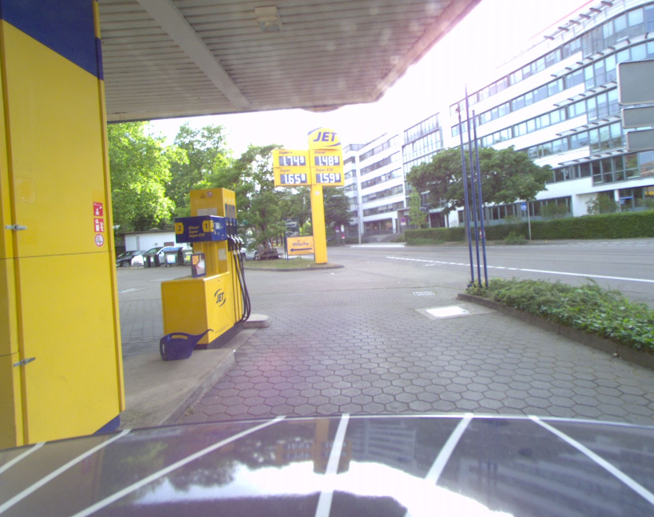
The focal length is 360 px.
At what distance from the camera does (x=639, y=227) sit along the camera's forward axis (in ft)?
77.6

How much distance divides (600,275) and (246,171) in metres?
23.6

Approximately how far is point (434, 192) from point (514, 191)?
8.32 m

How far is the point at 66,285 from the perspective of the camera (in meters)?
2.48

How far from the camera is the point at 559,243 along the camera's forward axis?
26.2 meters

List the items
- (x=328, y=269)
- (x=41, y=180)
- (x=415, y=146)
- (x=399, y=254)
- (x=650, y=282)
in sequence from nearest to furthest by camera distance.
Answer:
(x=41, y=180)
(x=650, y=282)
(x=328, y=269)
(x=399, y=254)
(x=415, y=146)

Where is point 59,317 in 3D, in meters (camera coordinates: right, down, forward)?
(-1.67, 0.36, 2.43)

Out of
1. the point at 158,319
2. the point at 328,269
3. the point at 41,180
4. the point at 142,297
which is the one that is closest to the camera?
the point at 41,180

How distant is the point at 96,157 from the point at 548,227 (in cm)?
3420

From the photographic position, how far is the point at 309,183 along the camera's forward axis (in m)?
20.5

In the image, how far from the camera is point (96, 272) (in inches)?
104

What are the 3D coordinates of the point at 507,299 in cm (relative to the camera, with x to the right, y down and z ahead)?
(351, 79, 694)

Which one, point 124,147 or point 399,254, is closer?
point 399,254

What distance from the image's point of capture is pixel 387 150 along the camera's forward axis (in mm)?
69900

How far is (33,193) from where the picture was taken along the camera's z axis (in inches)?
88.6

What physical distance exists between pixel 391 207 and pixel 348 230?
389 inches

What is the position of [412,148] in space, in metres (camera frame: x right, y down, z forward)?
(14.88, -18.73, 60.26)

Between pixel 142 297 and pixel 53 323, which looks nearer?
pixel 53 323

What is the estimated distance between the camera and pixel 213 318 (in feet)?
16.7

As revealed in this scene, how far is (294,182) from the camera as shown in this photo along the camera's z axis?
66.6ft

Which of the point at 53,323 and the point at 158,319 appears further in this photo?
the point at 158,319

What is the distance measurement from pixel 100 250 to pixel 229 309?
3.18m

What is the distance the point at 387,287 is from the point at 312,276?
19.8 ft
